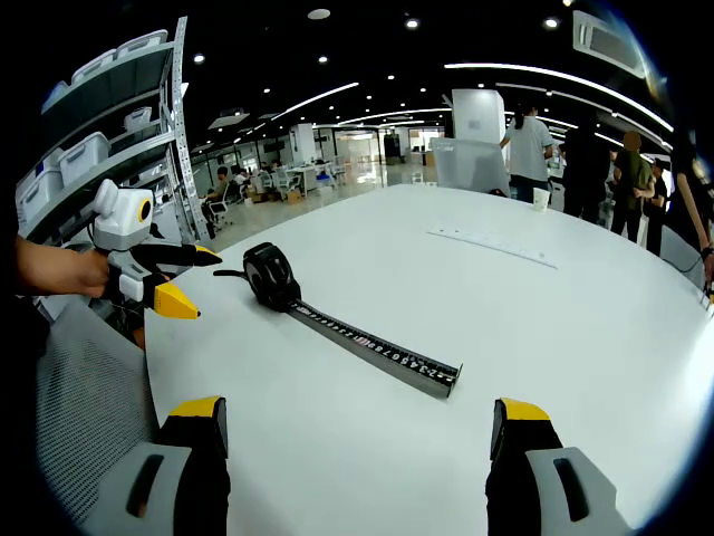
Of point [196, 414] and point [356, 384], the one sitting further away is point [356, 384].
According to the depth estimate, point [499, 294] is 28.6 centimetres from the camera.
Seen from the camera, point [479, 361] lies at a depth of 20.5 centimetres.
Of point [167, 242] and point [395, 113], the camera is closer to point [167, 242].
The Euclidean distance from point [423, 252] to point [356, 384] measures 27.5 centimetres.
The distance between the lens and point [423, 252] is 40.4 centimetres.
